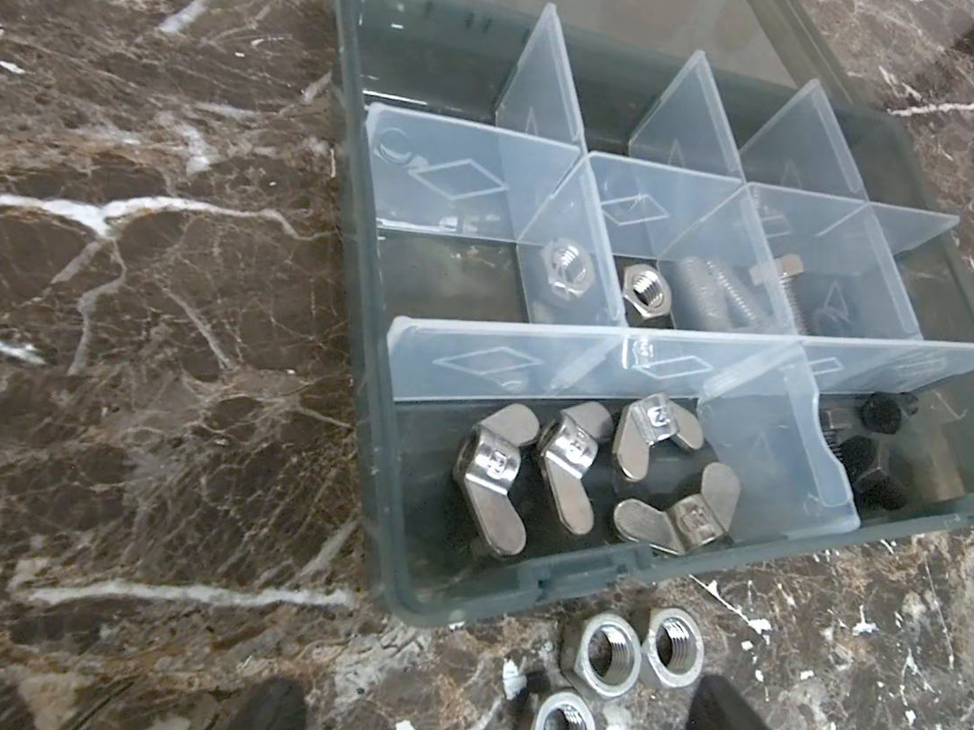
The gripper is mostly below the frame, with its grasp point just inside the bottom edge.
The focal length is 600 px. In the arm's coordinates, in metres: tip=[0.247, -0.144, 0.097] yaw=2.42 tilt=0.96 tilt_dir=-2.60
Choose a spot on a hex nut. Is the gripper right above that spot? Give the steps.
Hex nut: at (602, 648)
Where the gripper would land: (362, 699)
Gap right in the image ≈ 0.082 m
Gap up in the image ≈ 0.013 m
Image right, in the arm's axes = (cos(yaw), sin(yaw)) = (cos(2.42), sin(2.42)) = (-0.751, 0.661)
Image up, in the arm's axes = (-sin(yaw), cos(yaw)) = (-0.661, -0.751)
Move = gap right · image right + gap up · image up = 0.082 · (-0.751, 0.661) + 0.013 · (-0.661, -0.751) = (-0.070, 0.044) m
New position = tip + move = (0.247, -0.144) + (-0.070, 0.044) = (0.177, -0.100) m
Length of the move = √((-0.070)² + 0.044²) = 0.083 m
Lined up (within 0.02 m)? 0.083 ≥ 0.02, so no
